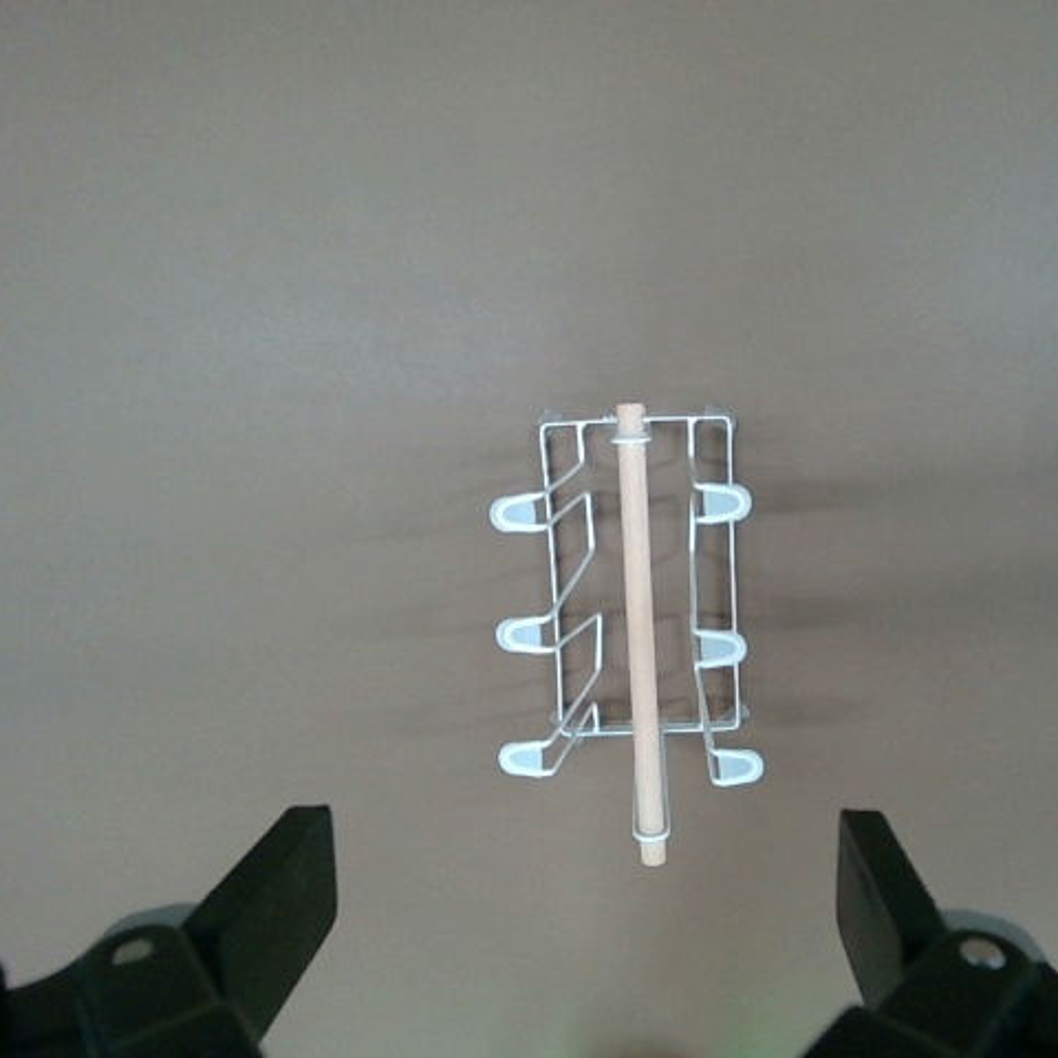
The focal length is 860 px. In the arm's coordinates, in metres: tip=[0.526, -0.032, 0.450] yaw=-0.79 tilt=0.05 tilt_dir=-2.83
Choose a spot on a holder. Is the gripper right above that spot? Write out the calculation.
Holder: at (629, 607)
Going straight down, the gripper lands at: (631, 589)
Error right in the picture ~ -0.001 m
Error up in the picture ~ -0.010 m
Picture right, in the arm's axes = (cos(yaw), sin(yaw)) = (cos(-0.79), sin(-0.79)) = (0.704, -0.710)
Picture up, in the arm's axes = (-sin(yaw), cos(yaw)) = (0.710, 0.704)
Move = error right * picture right + error up * picture up = -0.001 * (0.704, -0.710) + (-0.010) * (0.710, 0.704) = (-0.008, -0.006) m
Target = tip + move = (0.526, -0.032) + (-0.008, -0.006) = (0.518, -0.038) m
Distance to move = sqrt((-0.008)**2 + (-0.006)**2) = 0.010 m
Lined up (within 0.02 m)? 0.010 < 0.02, so yes
